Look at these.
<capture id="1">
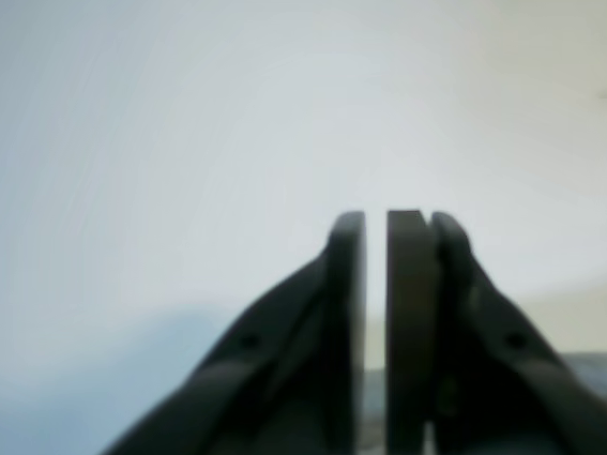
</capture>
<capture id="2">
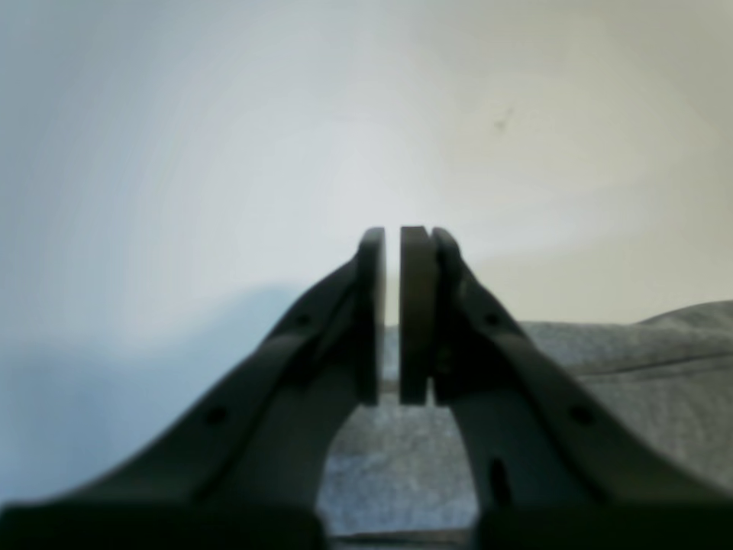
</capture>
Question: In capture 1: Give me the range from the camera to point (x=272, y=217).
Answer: Point (x=272, y=217) sits about 24.2 cm away.

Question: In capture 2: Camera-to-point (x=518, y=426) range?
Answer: It's about 6.6 cm away.

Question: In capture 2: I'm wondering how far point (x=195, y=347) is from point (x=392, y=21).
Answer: Around 20.3 cm, point to point.

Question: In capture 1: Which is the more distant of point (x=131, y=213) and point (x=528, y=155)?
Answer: Point (x=131, y=213), by depth.

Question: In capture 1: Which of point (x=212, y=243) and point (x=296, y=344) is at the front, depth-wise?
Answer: Point (x=296, y=344) is closest.

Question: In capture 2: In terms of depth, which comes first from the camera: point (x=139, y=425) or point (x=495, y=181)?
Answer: Point (x=495, y=181) is closest.

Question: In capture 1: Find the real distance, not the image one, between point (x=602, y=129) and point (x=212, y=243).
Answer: 15.8 cm or so.

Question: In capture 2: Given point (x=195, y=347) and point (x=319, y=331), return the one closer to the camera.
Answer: Looks like point (x=319, y=331).

